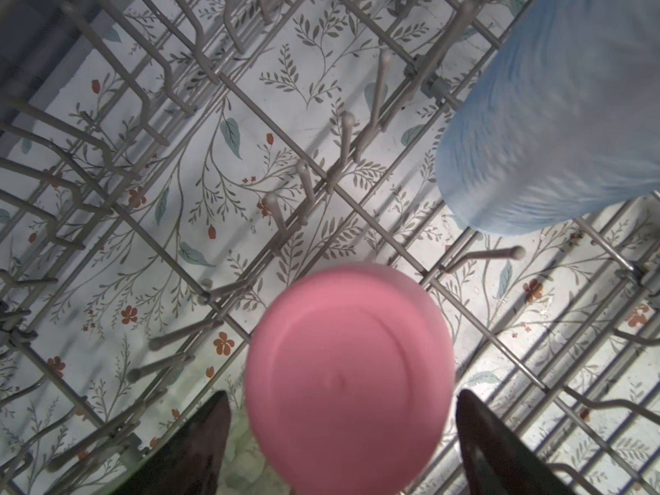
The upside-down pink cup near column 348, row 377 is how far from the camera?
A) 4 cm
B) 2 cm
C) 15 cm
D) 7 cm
D) 7 cm
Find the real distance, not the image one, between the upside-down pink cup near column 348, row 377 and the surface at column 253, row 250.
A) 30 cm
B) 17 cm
B) 17 cm
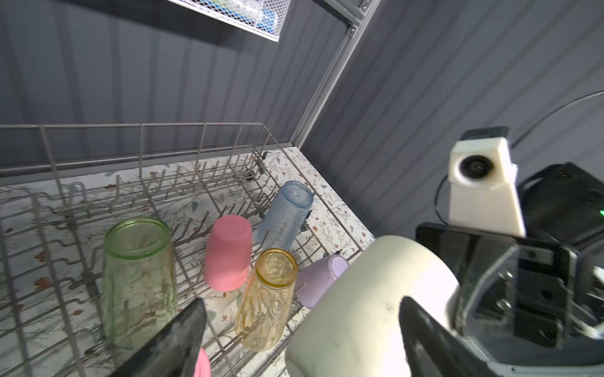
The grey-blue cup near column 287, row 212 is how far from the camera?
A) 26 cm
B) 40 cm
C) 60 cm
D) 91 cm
B) 40 cm
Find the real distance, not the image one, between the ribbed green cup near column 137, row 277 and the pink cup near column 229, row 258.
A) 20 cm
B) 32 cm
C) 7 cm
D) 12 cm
D) 12 cm
